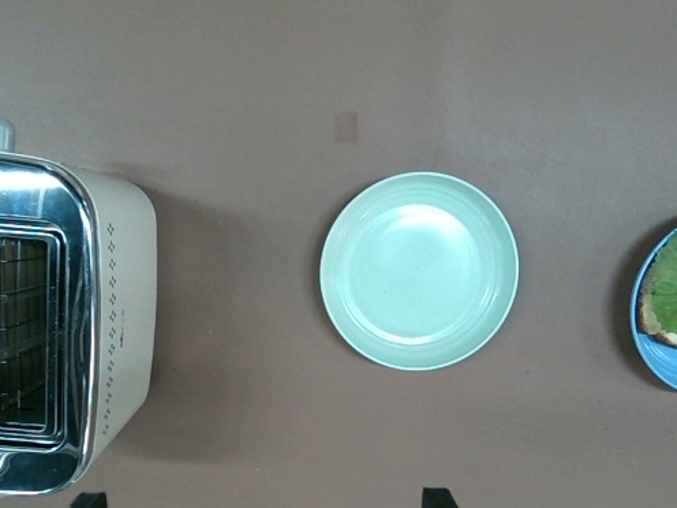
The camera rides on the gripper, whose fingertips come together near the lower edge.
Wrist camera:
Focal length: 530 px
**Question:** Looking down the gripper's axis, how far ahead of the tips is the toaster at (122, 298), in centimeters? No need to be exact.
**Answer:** 26 cm

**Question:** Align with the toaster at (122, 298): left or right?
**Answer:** left

